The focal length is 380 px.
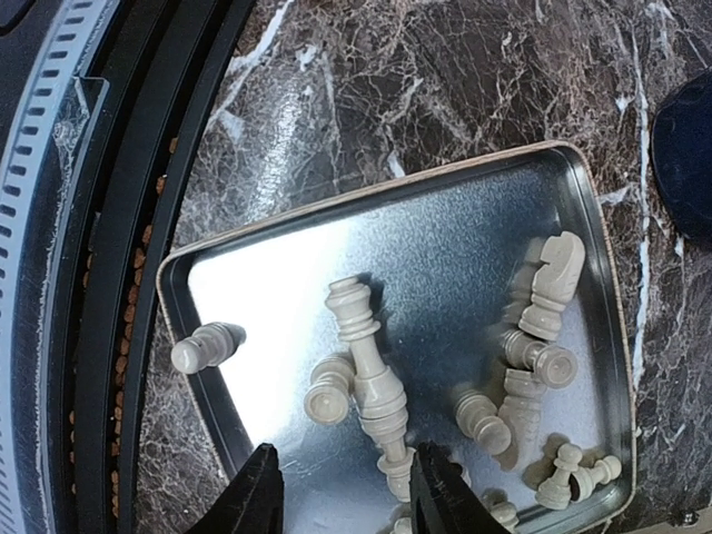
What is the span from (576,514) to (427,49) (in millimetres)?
218

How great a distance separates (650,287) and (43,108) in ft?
1.00

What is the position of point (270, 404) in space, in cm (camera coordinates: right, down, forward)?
(-2.9, 5.3, 13.9)

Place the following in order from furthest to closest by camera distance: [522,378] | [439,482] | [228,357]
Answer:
[228,357], [522,378], [439,482]

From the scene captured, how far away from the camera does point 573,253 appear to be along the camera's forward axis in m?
0.11

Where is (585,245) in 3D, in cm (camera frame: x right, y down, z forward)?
(9.6, -0.9, 13.2)

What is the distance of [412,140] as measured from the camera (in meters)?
0.14

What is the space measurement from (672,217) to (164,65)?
0.785 ft

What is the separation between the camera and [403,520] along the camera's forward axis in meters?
0.13

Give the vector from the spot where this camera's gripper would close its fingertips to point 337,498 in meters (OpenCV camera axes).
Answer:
(-0.004, 0.044, 0.044)

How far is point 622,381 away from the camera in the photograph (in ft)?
0.42

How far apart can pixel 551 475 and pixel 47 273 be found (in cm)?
24.7

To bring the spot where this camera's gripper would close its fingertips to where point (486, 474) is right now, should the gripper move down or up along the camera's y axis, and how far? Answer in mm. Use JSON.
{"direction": "down", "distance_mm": 34}

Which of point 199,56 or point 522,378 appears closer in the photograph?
point 522,378

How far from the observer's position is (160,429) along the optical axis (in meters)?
0.14

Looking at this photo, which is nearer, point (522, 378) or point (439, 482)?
point (439, 482)

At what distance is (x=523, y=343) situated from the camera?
0.12 meters

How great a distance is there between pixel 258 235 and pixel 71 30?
0.541ft

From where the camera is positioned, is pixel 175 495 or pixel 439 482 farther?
pixel 175 495

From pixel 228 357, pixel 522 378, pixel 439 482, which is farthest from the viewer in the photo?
pixel 228 357

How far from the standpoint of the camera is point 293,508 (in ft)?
0.46

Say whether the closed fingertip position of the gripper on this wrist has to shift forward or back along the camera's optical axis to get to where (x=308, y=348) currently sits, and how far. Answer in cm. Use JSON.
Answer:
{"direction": "forward", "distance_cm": 4.5}

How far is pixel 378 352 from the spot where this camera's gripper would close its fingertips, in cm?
5.0

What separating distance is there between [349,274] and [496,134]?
79 millimetres

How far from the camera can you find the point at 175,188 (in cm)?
14.2

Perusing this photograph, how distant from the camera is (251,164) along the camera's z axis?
14.0 cm

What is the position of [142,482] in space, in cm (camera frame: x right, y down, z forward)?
(-9.7, 10.2, 14.5)
